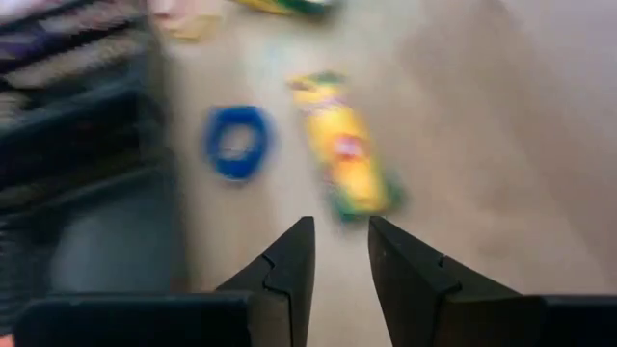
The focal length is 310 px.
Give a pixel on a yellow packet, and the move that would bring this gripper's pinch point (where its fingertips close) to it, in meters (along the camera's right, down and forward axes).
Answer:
(347, 159), offset (0.009, -0.027, 0.056)

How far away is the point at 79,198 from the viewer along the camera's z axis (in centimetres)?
21.0

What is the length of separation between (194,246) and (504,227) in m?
0.171

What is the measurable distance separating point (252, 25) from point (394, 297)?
251mm

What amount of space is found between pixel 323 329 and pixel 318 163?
0.304 feet

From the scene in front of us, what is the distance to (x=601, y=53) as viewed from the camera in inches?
7.67

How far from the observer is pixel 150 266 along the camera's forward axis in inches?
7.07

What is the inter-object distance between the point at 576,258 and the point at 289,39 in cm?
22.9

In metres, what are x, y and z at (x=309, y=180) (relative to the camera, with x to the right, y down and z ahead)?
(0.000, 0.004, 0.189)

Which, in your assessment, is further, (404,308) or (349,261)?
(349,261)

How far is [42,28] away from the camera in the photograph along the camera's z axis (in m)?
0.224

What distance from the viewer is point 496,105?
191mm

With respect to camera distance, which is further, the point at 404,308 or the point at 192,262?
the point at 192,262

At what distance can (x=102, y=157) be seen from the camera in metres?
0.195

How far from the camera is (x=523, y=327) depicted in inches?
1.51

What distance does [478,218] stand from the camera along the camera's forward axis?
0.537 ft

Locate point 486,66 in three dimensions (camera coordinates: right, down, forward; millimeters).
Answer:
(116, -71, 204)

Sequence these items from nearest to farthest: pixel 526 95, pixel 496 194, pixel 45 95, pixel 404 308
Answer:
pixel 404 308 → pixel 496 194 → pixel 526 95 → pixel 45 95

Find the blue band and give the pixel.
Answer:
(236,143)
